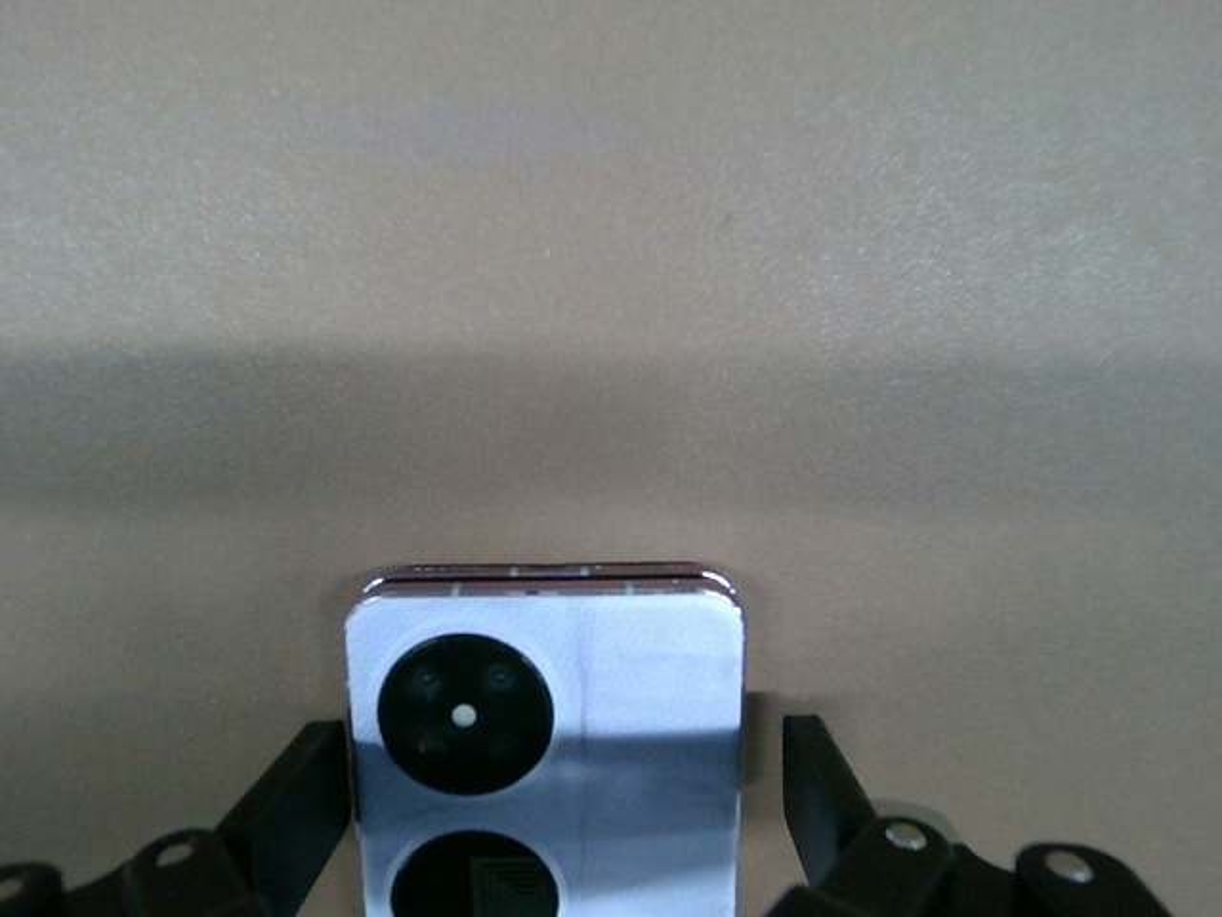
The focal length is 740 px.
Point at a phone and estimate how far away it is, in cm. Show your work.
Pixel: (543, 736)
Edges: (352, 740), (739, 740)
Apparent size = 739 - 352 = 387 px
Real size ~ 6.9 cm
Depth = focal length * real size / apparent size = 740 * 6.9 / 387 = 13.2 cm
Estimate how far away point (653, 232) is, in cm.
13.7
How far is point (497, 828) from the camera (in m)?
0.133
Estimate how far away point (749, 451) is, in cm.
14.5
